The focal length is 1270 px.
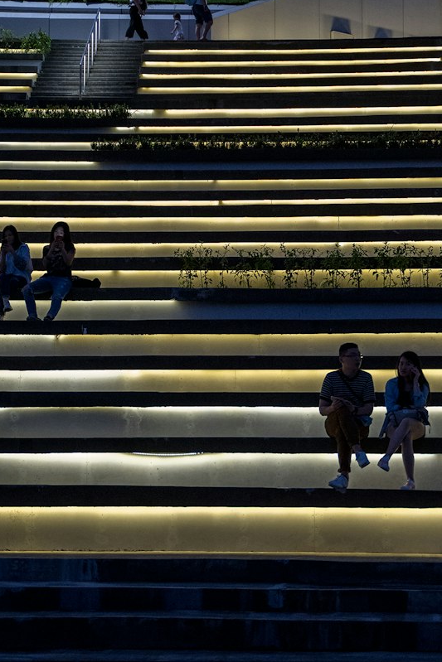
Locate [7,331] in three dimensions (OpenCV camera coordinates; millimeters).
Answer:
(-1926, -3, 11559)

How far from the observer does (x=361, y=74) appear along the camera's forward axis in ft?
63.3

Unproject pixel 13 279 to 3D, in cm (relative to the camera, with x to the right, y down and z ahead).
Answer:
(-194, -48, 1194)

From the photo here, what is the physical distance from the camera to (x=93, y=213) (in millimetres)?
14331

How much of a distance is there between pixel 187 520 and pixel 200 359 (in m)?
1.89

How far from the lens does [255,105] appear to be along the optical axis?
17.9 meters

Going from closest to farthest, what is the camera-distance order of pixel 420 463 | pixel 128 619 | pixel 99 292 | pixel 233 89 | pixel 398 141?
pixel 128 619
pixel 420 463
pixel 99 292
pixel 398 141
pixel 233 89

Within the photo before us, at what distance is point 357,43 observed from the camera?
2071 centimetres

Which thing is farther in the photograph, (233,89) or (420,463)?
(233,89)

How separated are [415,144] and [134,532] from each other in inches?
324

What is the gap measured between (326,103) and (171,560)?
35.5ft

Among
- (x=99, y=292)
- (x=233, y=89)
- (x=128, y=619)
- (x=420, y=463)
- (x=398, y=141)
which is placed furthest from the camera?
(x=233, y=89)

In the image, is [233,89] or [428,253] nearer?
[428,253]

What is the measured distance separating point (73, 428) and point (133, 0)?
13.2 m

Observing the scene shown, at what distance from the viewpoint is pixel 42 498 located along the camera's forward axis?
9.25 meters

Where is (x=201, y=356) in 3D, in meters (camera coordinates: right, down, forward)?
(-0.17, 0.21, 10.75)

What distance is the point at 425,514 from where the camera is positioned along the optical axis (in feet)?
29.6

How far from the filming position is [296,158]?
15889mm

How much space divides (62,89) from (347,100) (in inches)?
177

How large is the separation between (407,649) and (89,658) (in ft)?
6.24

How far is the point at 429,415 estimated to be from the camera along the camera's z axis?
10.1m

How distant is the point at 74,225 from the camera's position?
14.2 m

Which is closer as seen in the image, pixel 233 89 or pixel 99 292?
pixel 99 292
